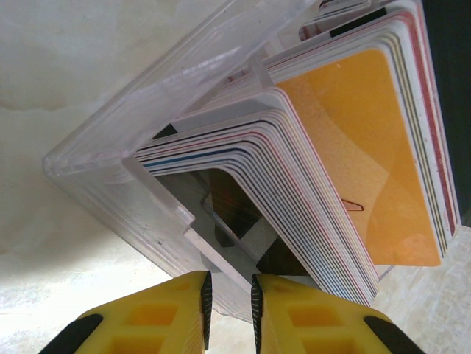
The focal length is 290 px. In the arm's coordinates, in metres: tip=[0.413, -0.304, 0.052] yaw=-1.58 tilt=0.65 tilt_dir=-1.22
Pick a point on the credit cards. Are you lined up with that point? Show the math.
Credit cards: pixel (316, 184)
Going straight down, the gripper lands at: (233, 285)
Gap right in the picture: about 0.009 m
Gap up in the picture: about 0.037 m
Picture right, in the arm's axes = (cos(yaw), sin(yaw)) = (cos(-1.58), sin(-1.58)) = (-0.009, -1.000)
Picture up, in the arm's axes = (-sin(yaw), cos(yaw)) = (1.000, -0.009)
Move = gap right * picture right + gap up * picture up = 0.009 * (-0.009, -1.000) + 0.037 * (1.000, -0.009) = (0.037, -0.009) m
Target = tip + move = (0.413, -0.304) + (0.037, -0.009) = (0.450, -0.313) m
Distance to move = sqrt(0.037^2 + (-0.009)^2) = 0.038 m
Lined up (within 0.02 m)? 0.038 >= 0.02, so no
